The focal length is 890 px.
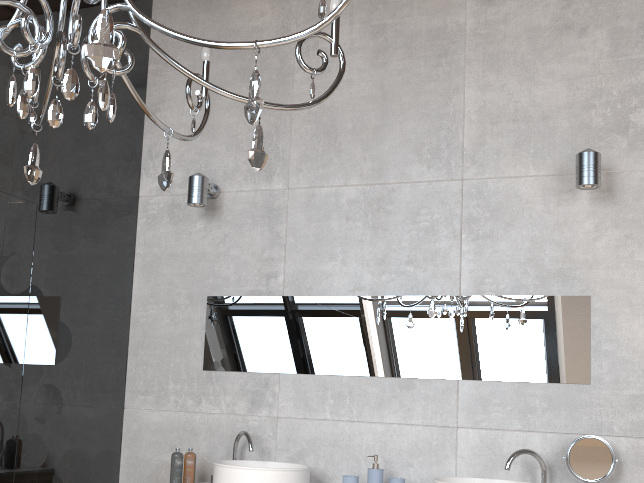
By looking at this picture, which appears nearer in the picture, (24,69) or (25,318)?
(24,69)

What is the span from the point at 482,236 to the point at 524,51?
0.88 m

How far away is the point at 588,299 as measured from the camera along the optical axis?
12.7ft

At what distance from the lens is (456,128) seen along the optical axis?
13.8 feet

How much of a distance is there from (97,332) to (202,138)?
115cm

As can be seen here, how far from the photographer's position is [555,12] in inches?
164

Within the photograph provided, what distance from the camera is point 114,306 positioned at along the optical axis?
4481 millimetres

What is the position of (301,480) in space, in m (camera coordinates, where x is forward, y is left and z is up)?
(3.83, 0.09, -1.04)

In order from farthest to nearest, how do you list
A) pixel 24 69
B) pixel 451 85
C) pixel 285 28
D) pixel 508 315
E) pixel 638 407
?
pixel 285 28
pixel 451 85
pixel 508 315
pixel 638 407
pixel 24 69

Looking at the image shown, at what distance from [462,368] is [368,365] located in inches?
17.1

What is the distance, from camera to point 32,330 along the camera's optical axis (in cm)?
386

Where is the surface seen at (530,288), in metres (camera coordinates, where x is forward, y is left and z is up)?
(3.96, -0.92, -0.21)

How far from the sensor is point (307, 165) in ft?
14.5

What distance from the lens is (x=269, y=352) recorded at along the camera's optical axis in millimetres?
4310

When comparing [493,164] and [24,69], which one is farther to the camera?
[493,164]

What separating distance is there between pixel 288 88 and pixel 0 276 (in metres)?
1.74

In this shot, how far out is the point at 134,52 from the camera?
15.6 feet

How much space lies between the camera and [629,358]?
3.77 meters

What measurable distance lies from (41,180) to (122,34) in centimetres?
202

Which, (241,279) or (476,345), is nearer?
(476,345)

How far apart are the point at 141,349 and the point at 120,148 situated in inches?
41.4

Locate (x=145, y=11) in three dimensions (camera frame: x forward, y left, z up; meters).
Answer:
(4.87, 0.97, 1.26)

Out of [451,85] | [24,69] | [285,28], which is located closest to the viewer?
[24,69]
